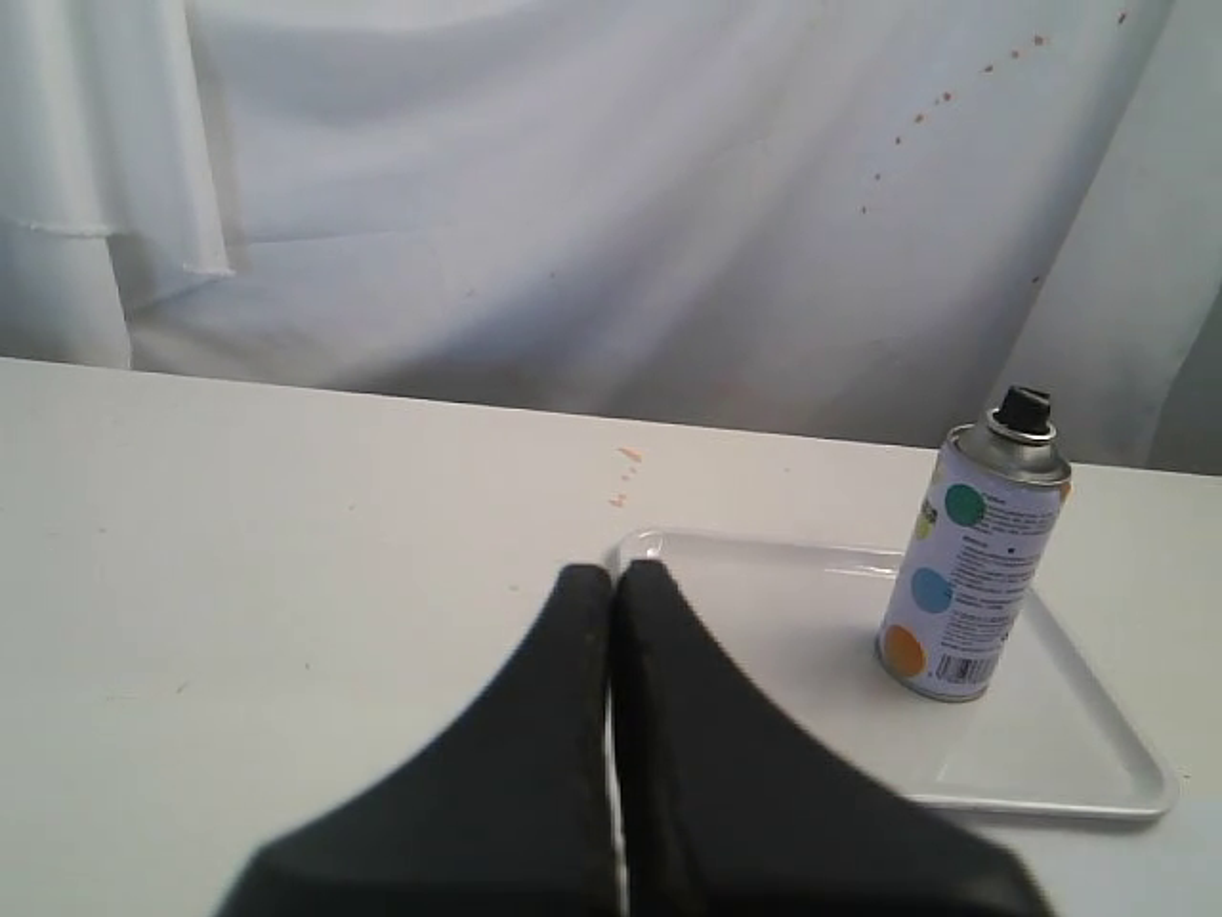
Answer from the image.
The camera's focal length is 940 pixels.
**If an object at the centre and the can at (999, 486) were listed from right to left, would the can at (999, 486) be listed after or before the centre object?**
Before

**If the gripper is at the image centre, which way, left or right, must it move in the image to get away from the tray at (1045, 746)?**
Left

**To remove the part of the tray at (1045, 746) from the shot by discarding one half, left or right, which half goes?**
Right

